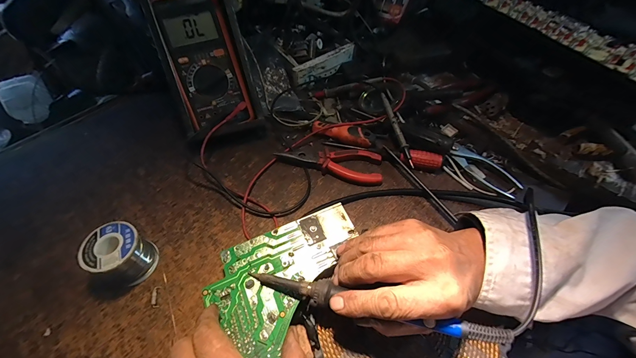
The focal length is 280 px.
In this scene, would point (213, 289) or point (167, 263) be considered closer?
point (213, 289)

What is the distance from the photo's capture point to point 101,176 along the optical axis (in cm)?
38.3

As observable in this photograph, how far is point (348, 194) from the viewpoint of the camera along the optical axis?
1.216ft

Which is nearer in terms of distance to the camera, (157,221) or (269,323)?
(269,323)

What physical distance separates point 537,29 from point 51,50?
198.8 cm

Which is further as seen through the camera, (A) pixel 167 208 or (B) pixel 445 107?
(B) pixel 445 107

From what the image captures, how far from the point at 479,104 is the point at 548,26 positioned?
0.134 meters

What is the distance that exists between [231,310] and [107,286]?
149 mm

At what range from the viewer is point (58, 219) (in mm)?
344

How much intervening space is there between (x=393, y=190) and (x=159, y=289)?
296mm

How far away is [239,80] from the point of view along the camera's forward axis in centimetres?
40.0

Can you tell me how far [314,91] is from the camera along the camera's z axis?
0.505m

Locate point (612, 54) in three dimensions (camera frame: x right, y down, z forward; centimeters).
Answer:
(35.6, -15.0, 34.0)

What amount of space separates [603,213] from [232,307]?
36.9 centimetres

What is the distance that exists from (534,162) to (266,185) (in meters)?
0.365

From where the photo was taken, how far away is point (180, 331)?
0.904 ft

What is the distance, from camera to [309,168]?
395 mm

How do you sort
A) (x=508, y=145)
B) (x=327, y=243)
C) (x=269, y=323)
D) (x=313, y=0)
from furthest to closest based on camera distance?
1. (x=313, y=0)
2. (x=508, y=145)
3. (x=327, y=243)
4. (x=269, y=323)

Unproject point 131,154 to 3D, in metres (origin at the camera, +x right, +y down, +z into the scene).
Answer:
(-0.268, -0.035, 0.404)

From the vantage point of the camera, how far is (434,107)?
1.405ft

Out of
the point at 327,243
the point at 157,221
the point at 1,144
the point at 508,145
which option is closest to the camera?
the point at 327,243

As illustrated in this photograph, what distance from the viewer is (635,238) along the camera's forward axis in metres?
0.266

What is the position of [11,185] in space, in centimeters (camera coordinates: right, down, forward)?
(-40.5, 0.9, 37.2)
